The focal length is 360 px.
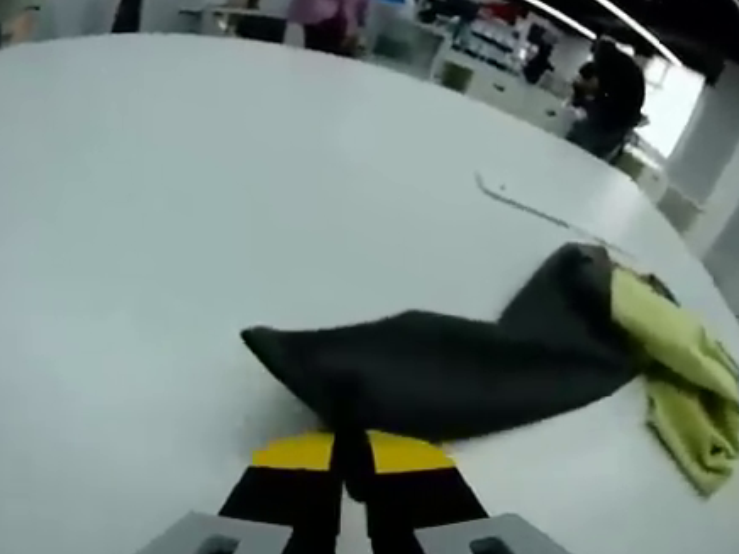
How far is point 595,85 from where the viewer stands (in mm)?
1747

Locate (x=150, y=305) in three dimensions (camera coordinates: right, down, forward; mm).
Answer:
(-119, 16, 170)

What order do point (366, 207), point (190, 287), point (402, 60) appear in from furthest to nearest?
point (402, 60)
point (366, 207)
point (190, 287)

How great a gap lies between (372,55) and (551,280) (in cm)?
207.6

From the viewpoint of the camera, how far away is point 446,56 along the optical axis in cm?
191.8

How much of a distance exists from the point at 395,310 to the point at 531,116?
7.591ft

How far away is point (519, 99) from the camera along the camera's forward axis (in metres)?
1.945

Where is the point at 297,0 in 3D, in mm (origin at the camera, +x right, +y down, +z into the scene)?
(-290, -1190, 1190)

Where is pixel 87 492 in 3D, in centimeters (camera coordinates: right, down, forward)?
(-11.5, 9.0, 9.4)

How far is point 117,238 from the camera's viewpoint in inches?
7.66

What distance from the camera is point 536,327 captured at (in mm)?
237

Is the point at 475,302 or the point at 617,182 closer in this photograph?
the point at 475,302

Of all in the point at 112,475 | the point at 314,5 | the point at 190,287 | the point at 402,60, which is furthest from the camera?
the point at 402,60

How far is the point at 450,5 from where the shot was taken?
14.295ft

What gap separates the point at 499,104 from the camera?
1975mm

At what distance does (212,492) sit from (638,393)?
0.308 metres

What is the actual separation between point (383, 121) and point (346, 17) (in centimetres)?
112.8

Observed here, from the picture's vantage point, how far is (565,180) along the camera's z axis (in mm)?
564

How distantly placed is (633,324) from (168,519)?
1.143 feet

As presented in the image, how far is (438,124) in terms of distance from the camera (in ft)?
1.793

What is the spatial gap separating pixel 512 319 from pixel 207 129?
0.341 meters

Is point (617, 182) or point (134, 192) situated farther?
point (617, 182)
